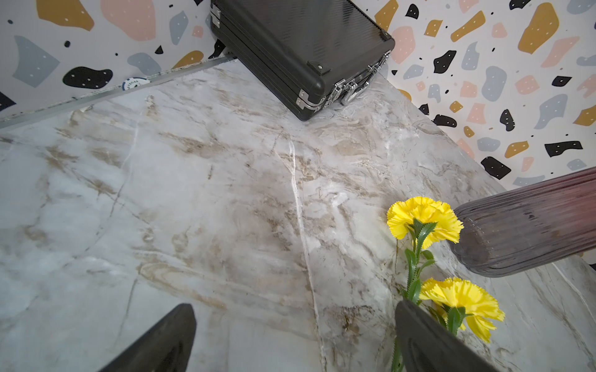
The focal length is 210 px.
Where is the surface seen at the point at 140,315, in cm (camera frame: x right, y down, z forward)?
(-11.3, 8.4, 15.3)

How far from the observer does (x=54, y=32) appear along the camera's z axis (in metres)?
0.211

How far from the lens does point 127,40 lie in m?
0.263

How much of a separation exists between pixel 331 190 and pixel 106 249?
0.227m

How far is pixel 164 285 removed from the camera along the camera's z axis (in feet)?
0.546

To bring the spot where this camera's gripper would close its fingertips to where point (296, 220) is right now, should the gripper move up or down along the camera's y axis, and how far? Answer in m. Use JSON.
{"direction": "up", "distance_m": 0.022}

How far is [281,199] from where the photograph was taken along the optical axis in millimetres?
239

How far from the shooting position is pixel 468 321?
0.219m

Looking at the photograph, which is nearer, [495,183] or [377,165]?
[377,165]

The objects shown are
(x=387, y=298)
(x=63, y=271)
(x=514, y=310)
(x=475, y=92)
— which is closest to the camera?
(x=63, y=271)

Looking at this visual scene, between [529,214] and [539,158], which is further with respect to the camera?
[539,158]

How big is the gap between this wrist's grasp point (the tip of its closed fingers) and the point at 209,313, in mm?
108

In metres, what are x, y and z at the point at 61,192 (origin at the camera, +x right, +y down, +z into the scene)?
(-0.188, -0.001, 0.169)

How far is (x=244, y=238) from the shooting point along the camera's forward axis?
0.205 meters

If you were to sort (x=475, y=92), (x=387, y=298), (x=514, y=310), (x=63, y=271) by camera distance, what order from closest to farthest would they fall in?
(x=63, y=271) → (x=387, y=298) → (x=514, y=310) → (x=475, y=92)

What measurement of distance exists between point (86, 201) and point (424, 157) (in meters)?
0.467

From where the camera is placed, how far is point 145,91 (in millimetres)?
238

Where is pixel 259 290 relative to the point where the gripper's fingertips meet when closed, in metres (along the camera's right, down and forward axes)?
(-0.031, 0.032, 0.094)

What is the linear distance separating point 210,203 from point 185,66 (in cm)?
25.4

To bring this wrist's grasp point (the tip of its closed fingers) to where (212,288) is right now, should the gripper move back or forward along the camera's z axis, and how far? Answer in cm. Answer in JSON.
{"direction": "forward", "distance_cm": 8.2}

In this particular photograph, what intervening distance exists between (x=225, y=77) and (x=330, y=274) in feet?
0.908

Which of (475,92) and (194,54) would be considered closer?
(194,54)

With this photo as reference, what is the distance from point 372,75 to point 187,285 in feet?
1.378

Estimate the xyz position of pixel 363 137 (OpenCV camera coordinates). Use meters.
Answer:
(0.114, -0.087, 0.345)

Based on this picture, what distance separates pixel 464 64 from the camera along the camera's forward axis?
0.403 m

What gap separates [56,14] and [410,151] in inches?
19.05

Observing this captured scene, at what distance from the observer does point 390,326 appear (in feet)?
0.717
